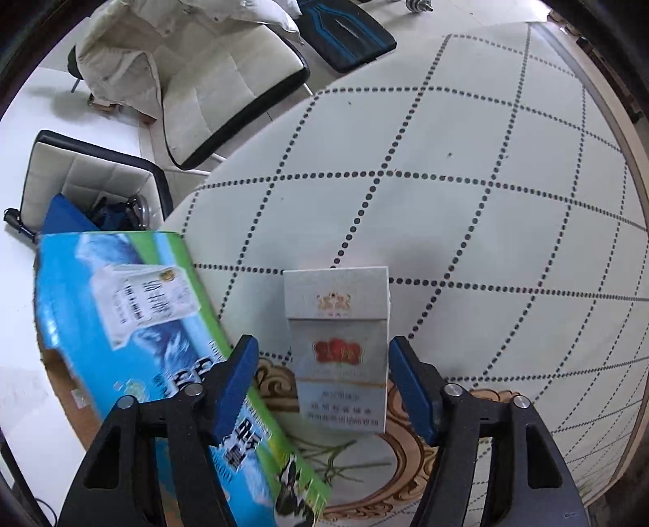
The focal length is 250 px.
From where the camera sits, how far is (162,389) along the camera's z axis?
0.312 feet

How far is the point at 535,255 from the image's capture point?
0.339 feet

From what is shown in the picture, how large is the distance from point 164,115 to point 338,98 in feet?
2.446

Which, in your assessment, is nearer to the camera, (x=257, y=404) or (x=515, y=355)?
(x=515, y=355)

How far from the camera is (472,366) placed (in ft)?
0.401

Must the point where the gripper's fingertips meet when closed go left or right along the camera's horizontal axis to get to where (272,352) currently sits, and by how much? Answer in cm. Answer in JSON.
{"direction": "left", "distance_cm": 3.4}

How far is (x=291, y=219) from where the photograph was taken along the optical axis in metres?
0.142

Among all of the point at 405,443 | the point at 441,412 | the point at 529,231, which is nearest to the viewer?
the point at 441,412

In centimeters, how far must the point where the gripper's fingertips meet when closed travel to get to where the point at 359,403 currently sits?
4.5

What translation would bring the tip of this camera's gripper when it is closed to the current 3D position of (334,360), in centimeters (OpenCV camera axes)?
(0.6, 1.1, 0.3)

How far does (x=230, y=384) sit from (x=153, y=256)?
4.02 inches

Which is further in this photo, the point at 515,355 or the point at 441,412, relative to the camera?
the point at 515,355

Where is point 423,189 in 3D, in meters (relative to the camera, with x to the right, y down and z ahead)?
(0.053, -0.045, 0.119)

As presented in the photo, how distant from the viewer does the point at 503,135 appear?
0.099 m

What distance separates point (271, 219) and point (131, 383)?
119 mm

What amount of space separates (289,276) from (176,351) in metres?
0.077

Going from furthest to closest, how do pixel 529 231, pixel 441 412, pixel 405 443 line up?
pixel 405 443, pixel 529 231, pixel 441 412

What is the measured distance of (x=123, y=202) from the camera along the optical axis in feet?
1.954

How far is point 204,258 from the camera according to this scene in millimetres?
165

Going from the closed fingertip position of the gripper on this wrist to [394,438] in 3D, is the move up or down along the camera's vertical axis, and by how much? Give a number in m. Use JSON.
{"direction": "down", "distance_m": 0.078}

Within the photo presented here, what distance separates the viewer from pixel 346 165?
0.129 meters

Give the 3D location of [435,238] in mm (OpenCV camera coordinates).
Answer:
(59, -19, 121)

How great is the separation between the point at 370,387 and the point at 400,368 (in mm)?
37

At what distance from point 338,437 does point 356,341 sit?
0.292 feet

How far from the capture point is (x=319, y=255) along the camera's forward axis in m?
0.140

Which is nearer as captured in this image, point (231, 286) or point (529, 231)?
point (529, 231)

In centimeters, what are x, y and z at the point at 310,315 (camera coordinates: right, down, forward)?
(-0.6, 2.1, 13.2)
